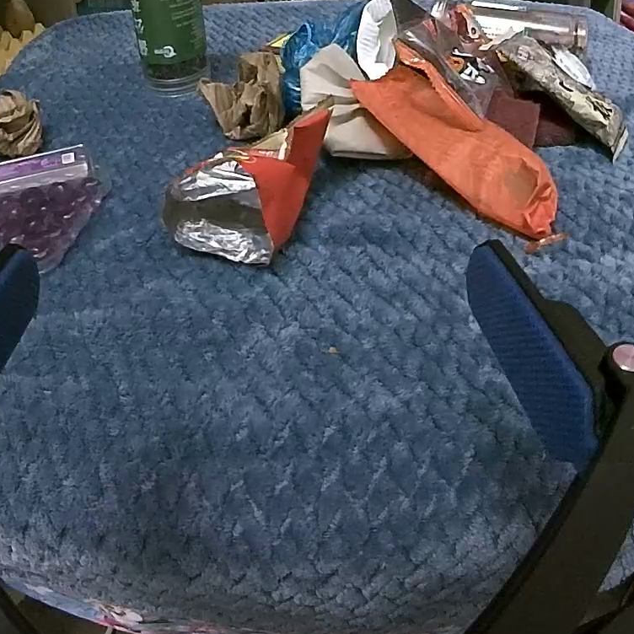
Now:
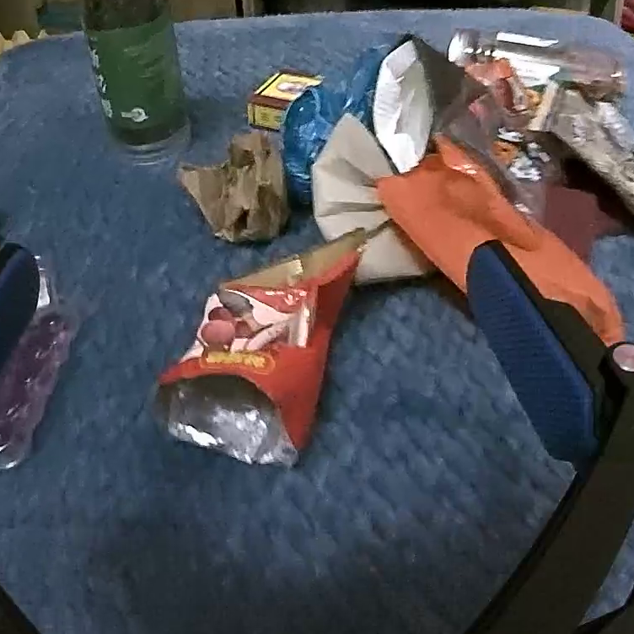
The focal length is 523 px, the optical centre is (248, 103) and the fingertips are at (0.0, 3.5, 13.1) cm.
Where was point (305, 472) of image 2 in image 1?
[281, 277]
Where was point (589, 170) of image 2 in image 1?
[531, 82]
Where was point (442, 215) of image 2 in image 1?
[406, 110]
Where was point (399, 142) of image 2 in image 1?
[376, 68]
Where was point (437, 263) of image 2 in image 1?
[400, 139]
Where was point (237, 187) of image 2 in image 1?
[243, 96]
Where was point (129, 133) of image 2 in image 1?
[160, 68]
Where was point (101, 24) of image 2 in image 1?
out of view
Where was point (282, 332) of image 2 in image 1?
[263, 155]
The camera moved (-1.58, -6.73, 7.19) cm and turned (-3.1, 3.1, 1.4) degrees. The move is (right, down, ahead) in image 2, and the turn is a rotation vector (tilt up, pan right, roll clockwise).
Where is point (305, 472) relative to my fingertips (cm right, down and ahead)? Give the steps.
In image 1: (281, 277)
Lens distortion: too large to triangulate
Depth by eye ≈ 15.0 cm
Right of the camera ≈ 2.0 cm
Down from the camera ≈ 13.1 cm
From the fingertips = (right, down, depth) - fingertips = (2.0, 13.1, 15.0) - (0.0, 3.5, 13.1) = (2.0, 9.6, 1.9) cm
If I closed now, would that point be between the fingertips? no
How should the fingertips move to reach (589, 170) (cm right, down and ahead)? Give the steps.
In image 1: (531, 82)
Lens distortion: too large to triangulate
Depth by eye ≈ 26.0 cm
Right of the camera ≈ 20.2 cm
Down from the camera ≈ 4.0 cm
From the fingertips = (right, down, depth) - fingertips = (20.2, 4.0, 26.0) - (0.0, 3.5, 13.1) = (20.2, 0.5, 12.9) cm
If I closed now, would that point be between the fingertips? no
